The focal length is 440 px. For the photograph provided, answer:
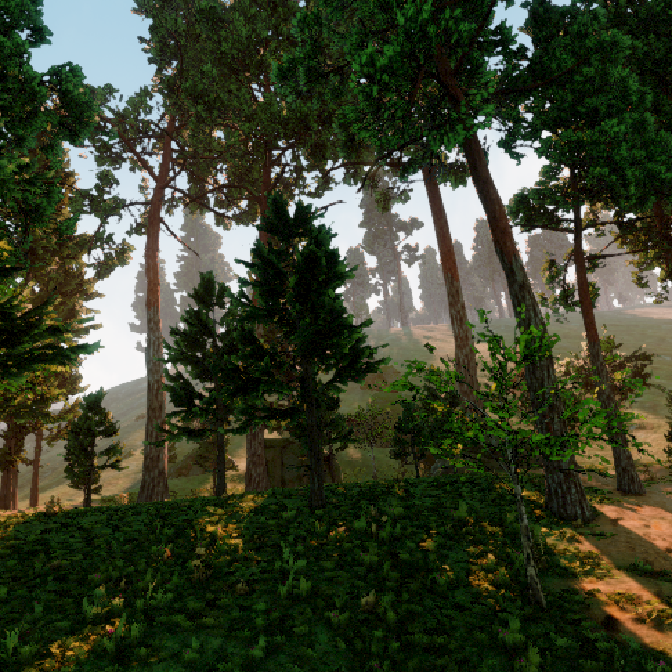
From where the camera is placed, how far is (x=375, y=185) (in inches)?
1551

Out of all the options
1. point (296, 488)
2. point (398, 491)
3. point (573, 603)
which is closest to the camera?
point (573, 603)

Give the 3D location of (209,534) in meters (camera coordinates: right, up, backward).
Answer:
(-3.59, -5.58, -12.31)

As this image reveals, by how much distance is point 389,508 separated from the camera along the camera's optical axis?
12873 mm

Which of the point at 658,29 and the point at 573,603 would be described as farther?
the point at 658,29

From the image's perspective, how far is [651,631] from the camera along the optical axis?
7600 mm

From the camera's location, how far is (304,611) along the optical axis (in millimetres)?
8043

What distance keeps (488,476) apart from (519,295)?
7.77 metres

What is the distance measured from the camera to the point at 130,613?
26.2 feet

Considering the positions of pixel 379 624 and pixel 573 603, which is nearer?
pixel 379 624

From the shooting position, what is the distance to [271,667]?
22.1 feet

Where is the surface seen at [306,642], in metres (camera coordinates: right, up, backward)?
(-0.52, -5.05, -7.31)

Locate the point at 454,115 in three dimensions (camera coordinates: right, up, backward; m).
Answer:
(4.04, 7.64, -15.49)

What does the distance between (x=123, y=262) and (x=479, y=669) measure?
39.3 m

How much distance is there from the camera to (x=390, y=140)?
15.2 meters

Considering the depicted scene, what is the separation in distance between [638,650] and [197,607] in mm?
7008

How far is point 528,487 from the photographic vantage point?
17593 mm

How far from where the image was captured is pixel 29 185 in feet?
36.5

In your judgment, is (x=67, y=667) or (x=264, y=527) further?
(x=264, y=527)

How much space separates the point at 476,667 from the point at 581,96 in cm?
2216

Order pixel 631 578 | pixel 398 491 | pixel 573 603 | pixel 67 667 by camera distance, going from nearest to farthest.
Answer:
pixel 67 667
pixel 573 603
pixel 631 578
pixel 398 491

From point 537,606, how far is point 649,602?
2.19 metres

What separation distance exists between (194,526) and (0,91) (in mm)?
12653
